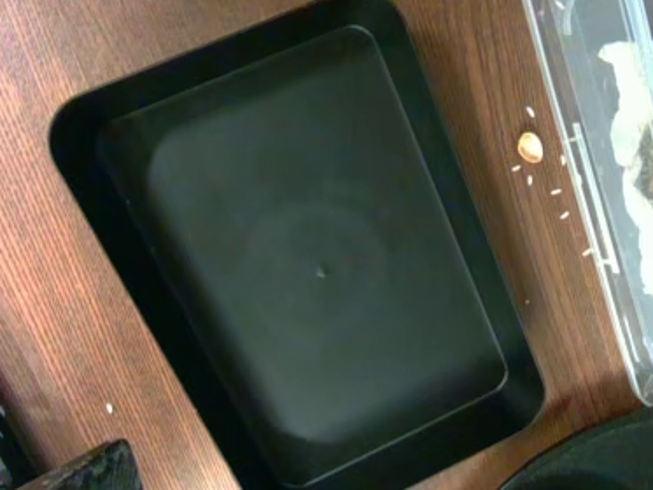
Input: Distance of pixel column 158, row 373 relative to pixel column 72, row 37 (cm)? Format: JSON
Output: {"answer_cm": 19.2}
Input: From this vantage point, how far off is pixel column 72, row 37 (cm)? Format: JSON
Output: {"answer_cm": 33.1}
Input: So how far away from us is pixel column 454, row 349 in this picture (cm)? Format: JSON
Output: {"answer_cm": 36.4}
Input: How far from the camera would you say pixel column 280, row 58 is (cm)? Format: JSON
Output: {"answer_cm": 33.6}
